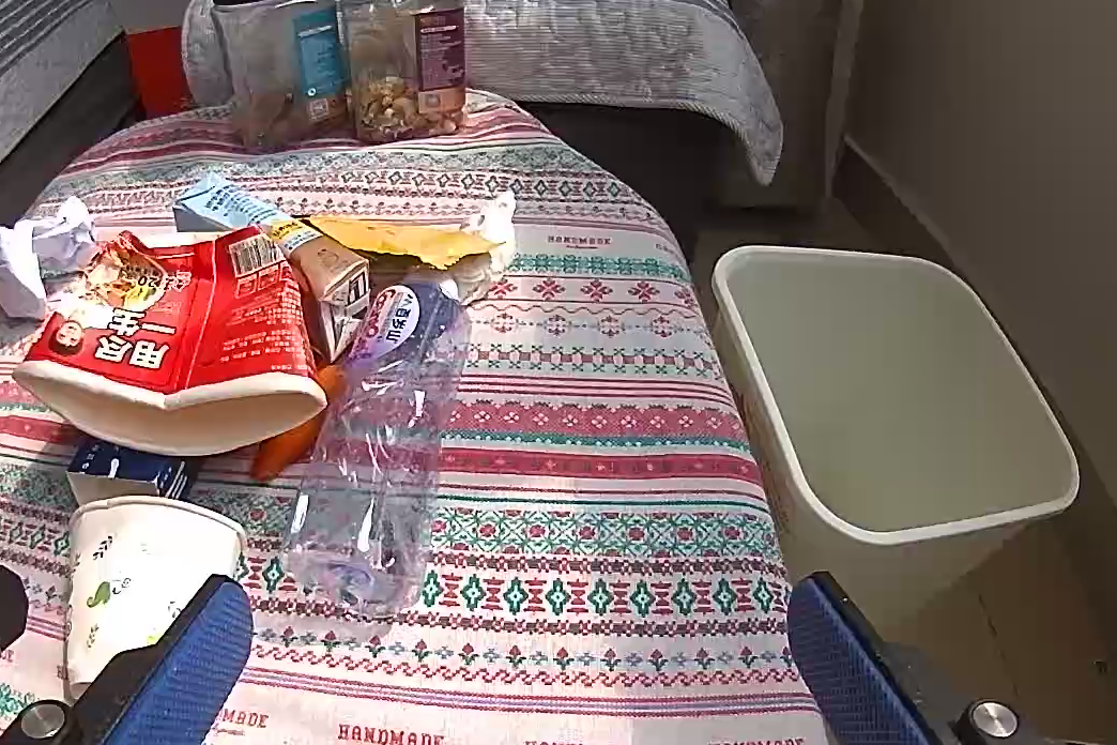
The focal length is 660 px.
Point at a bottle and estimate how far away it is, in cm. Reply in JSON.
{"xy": [360, 519], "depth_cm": 24.5}
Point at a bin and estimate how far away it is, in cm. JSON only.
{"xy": [906, 441], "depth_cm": 48.1}
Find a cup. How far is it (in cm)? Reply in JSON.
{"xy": [146, 558], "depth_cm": 21.4}
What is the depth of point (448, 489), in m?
0.299
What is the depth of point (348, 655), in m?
0.246
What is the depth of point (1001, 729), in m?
0.060
